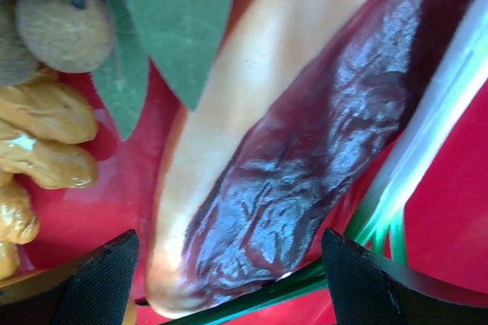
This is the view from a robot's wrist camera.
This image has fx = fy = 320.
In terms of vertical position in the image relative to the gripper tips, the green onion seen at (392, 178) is further up.
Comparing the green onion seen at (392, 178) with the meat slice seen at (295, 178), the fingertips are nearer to the meat slice.
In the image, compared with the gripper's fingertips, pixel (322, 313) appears lower.
